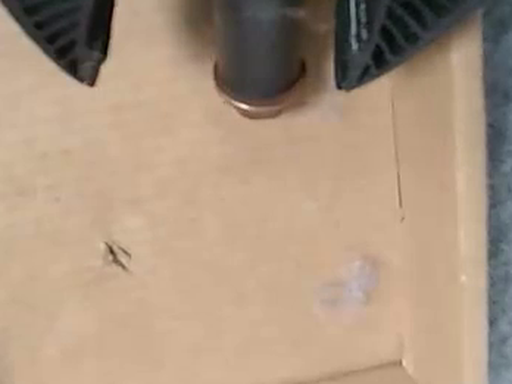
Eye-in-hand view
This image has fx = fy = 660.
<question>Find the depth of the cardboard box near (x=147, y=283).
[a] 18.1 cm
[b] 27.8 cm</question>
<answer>[a]</answer>
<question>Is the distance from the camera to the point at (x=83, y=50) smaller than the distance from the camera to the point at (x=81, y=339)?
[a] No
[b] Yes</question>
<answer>[b]</answer>
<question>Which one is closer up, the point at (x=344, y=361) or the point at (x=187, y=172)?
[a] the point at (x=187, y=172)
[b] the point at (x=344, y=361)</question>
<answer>[a]</answer>
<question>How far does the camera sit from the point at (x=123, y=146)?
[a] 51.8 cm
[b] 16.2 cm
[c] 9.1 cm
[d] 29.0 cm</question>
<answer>[b]</answer>
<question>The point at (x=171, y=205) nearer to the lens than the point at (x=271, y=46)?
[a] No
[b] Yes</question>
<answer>[a]</answer>
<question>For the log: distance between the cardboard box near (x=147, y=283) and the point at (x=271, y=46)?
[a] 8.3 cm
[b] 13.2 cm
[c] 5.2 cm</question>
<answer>[a]</answer>
